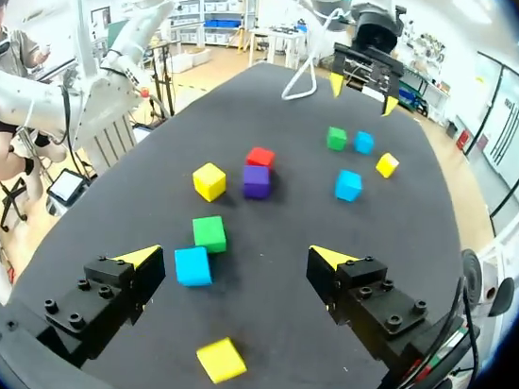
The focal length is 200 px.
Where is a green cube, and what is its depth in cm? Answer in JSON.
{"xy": [209, 233], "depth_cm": 19.1}
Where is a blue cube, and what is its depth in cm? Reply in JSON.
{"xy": [193, 265], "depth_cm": 16.7}
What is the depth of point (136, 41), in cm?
46.0
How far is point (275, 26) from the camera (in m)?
2.060
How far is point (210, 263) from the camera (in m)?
0.199
